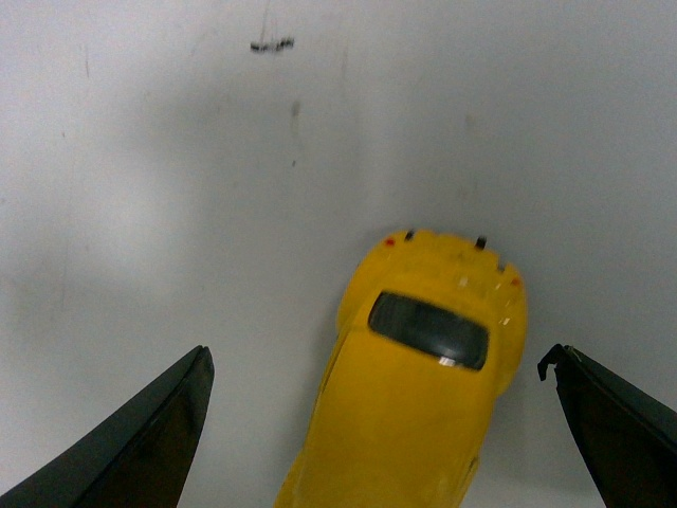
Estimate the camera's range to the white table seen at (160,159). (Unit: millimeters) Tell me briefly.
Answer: The camera is 137 millimeters from the white table seen at (160,159).
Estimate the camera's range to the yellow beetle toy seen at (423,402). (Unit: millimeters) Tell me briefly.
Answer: The camera is 84 millimeters from the yellow beetle toy seen at (423,402).
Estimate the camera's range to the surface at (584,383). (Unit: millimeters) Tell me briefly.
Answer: The camera is 87 millimeters from the surface at (584,383).
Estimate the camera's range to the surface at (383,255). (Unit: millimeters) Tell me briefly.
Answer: The camera is 101 millimeters from the surface at (383,255).
